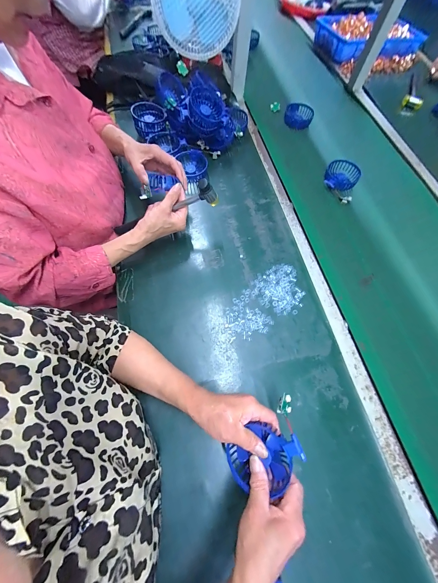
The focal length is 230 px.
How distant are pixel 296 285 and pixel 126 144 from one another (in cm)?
47.8

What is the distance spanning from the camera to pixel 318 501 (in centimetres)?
35.8

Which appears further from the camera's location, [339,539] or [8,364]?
[339,539]

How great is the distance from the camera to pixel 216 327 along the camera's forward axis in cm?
45.6

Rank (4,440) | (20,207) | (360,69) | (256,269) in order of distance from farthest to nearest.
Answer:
(360,69), (256,269), (20,207), (4,440)

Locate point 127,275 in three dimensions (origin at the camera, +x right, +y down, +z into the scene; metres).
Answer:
(-0.198, -0.035, 0.494)

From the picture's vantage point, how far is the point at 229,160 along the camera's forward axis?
63.6 cm

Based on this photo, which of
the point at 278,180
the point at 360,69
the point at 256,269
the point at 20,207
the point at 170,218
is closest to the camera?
the point at 20,207

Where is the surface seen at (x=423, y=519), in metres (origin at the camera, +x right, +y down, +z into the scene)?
(0.311, 0.348, 0.348)

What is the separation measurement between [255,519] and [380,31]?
1.180 metres

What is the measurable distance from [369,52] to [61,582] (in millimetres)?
1240

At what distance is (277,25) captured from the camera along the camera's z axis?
99.3 centimetres

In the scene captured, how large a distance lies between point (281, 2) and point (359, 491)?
174.0 centimetres

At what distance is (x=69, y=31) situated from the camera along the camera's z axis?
33.86 inches

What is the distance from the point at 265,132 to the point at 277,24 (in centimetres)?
67.7

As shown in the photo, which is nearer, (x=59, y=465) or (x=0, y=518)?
(x=0, y=518)

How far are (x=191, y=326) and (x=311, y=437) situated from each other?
28.5cm

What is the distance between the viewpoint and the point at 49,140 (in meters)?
0.363

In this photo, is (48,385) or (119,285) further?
(119,285)

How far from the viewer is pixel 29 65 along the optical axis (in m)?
0.344

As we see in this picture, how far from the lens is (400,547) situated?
0.331m

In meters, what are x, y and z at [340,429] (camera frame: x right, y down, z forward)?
(0.207, 0.236, 0.390)

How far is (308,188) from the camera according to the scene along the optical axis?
2.738 ft
